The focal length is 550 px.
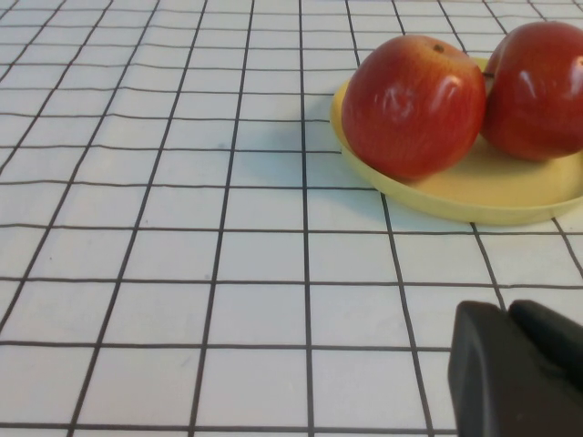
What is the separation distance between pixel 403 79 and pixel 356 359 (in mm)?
150

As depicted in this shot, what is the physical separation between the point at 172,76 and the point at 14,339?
262 millimetres

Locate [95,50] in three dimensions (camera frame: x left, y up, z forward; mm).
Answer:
(169, 155, 488)

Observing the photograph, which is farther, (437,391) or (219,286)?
(219,286)

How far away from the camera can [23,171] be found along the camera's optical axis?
356mm

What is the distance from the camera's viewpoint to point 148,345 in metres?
0.256

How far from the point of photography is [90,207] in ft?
1.082

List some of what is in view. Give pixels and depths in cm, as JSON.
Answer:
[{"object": "plate", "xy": [510, 196], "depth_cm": 33.5}]

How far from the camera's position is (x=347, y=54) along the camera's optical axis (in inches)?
19.07

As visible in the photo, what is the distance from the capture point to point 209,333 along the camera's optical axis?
0.261 meters

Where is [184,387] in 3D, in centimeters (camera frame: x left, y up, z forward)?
(4.5, -7.0, 24.0)

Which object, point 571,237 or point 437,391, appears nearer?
point 437,391

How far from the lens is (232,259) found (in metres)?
0.298

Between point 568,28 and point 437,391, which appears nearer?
point 437,391

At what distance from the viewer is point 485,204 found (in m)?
0.329

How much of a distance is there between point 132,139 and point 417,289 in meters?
0.222

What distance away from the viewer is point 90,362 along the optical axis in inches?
9.83

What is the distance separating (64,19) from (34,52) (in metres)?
0.073
